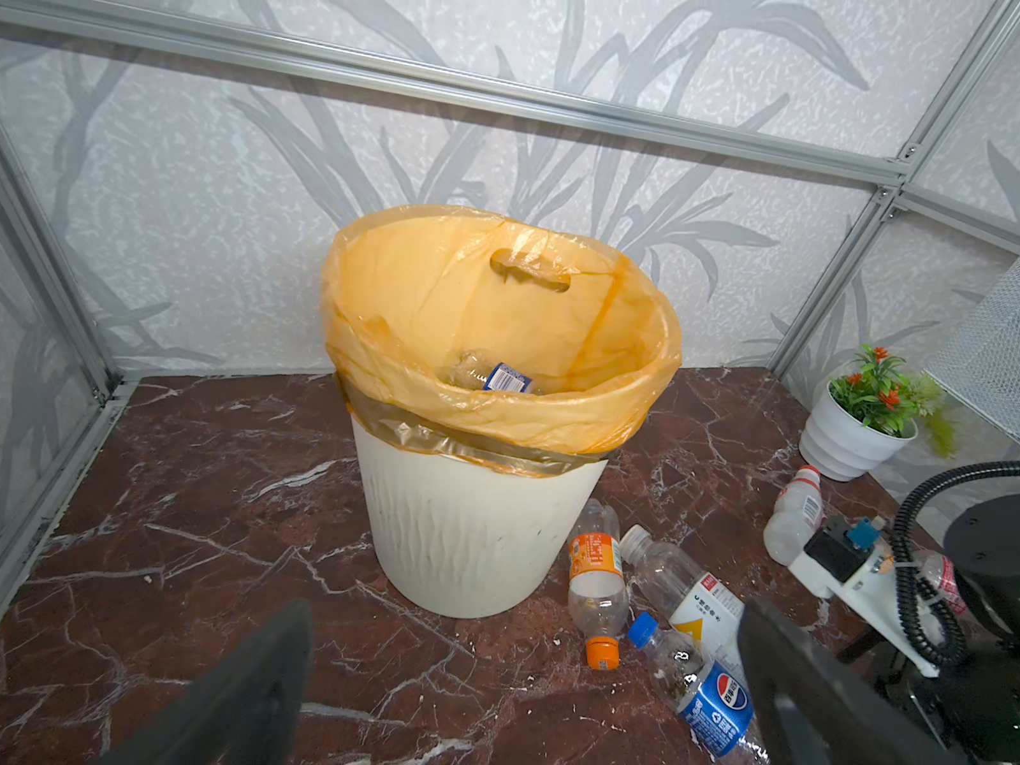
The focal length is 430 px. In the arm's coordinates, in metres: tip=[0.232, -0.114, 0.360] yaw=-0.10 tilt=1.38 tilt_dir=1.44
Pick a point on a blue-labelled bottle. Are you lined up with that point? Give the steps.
Blue-labelled bottle: at (699, 689)
Where the gripper would land, going straight down: below the picture
Gap right in the picture ≈ 0.221 m
Gap up in the picture ≈ 0.100 m
Picture right, in the arm's axes = (cos(yaw), sin(yaw)) = (cos(-0.10), sin(-0.10)) = (0.995, -0.100)
Picture up, in the arm's axes = (-sin(yaw), cos(yaw)) = (0.100, 0.995)
Move = gap right * picture right + gap up * picture up = 0.221 * (0.995, -0.100) + 0.100 * (0.100, 0.995) = (0.230, 0.077) m
Goal = tip + move = (0.232, -0.114) + (0.230, 0.077) = (0.462, -0.037) m
Distance to move = sqrt(0.230^2 + 0.077^2) = 0.243 m
Lined up (within 0.02 m)? 0.243 >= 0.02, so no
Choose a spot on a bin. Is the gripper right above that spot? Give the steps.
Bin: at (444, 282)
Where the gripper would land, going straight down: below the picture
Gap right in the picture ≈ -0.063 m
Gap up in the picture ≈ 0.371 m
Picture right, in the arm's axes = (cos(yaw), sin(yaw)) = (cos(-0.10), sin(-0.10)) = (0.995, -0.100)
Picture up, in the arm's axes = (-sin(yaw), cos(yaw)) = (0.100, 0.995)
Move = gap right * picture right + gap up * picture up = -0.063 * (0.995, -0.100) + 0.371 * (0.100, 0.995) = (-0.026, 0.375) m
Goal = tip + move = (0.232, -0.114) + (-0.026, 0.375) = (0.206, 0.261) m
Distance to move = sqrt((-0.026)^2 + 0.375^2) = 0.376 m
Lined up (within 0.02 m)? 0.376 >= 0.02, so no
